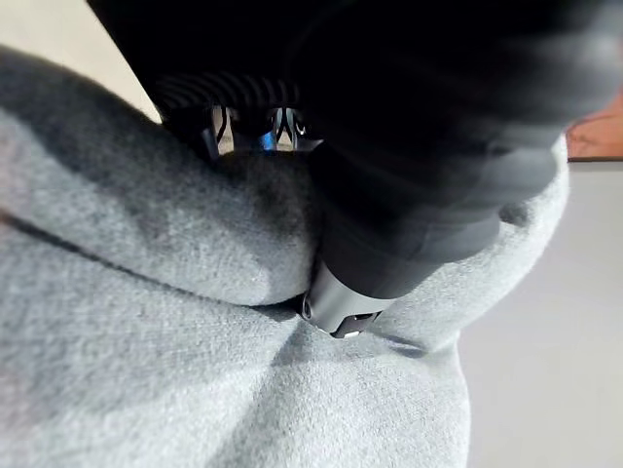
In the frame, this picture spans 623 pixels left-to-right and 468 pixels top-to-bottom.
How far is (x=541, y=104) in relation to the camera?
0.153 feet

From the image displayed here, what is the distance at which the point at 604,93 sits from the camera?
0.157 feet

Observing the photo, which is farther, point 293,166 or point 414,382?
point 414,382

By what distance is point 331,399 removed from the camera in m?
0.090

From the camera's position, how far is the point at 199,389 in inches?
2.79

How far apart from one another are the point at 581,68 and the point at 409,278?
0.160 feet

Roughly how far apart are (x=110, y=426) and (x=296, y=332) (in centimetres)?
5.0

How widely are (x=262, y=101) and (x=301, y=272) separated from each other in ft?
0.140

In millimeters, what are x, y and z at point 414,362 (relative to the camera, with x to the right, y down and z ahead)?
(37, 46, 115)

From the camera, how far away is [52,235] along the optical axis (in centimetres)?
6.3

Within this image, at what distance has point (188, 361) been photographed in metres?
0.071

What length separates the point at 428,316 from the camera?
0.095 m

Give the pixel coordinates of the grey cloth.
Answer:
(145,342)

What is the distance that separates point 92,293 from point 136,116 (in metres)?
0.040

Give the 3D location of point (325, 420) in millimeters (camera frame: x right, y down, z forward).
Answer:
(2, 52, 86)

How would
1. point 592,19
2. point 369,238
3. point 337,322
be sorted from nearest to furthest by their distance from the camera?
point 592,19 → point 369,238 → point 337,322

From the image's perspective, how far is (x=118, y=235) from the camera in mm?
64
